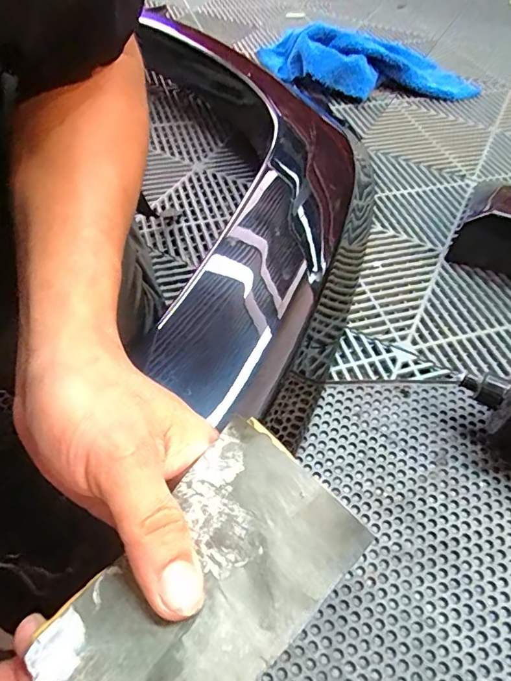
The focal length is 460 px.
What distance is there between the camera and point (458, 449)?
436mm

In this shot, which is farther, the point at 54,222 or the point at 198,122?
the point at 198,122

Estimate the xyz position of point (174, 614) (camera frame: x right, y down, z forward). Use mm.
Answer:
(-27, 92, 153)

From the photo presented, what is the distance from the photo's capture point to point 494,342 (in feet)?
1.748

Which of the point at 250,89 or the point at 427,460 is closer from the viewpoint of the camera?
the point at 427,460

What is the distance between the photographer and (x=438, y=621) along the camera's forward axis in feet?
1.150

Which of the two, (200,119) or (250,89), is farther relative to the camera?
(200,119)

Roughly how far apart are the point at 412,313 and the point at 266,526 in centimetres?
43.3

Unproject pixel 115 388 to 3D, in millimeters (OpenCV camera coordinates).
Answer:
(-56, 19, 183)

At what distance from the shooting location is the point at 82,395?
17.4 centimetres

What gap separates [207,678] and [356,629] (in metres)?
0.250

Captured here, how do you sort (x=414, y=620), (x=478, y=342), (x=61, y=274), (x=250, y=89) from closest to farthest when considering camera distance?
(x=61, y=274)
(x=414, y=620)
(x=478, y=342)
(x=250, y=89)

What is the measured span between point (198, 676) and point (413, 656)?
26.7 centimetres

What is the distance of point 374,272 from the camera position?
599 mm

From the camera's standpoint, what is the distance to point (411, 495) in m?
0.409

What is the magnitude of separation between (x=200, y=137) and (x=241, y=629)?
777 mm

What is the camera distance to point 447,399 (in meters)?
0.472

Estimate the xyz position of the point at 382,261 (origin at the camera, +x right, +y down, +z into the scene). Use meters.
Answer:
(0.169, -0.105, 0.607)

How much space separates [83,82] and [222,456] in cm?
23.4

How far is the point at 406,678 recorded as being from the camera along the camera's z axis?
32.8 cm

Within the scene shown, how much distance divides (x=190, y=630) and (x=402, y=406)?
35.5 cm

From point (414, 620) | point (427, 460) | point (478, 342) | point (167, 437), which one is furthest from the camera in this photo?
point (478, 342)

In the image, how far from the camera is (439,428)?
17.71 inches
